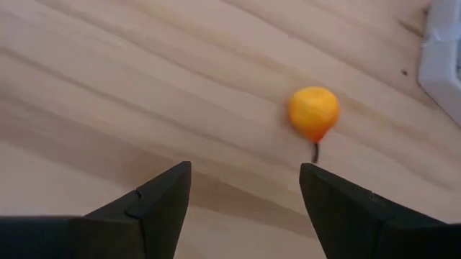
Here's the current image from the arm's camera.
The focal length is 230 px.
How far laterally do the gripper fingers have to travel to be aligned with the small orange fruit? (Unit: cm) Right by 4.2 centimetres
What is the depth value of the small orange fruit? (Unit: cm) Roughly 14.6 centimetres
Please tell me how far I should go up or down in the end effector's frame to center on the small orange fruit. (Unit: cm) Up by 1.4 centimetres
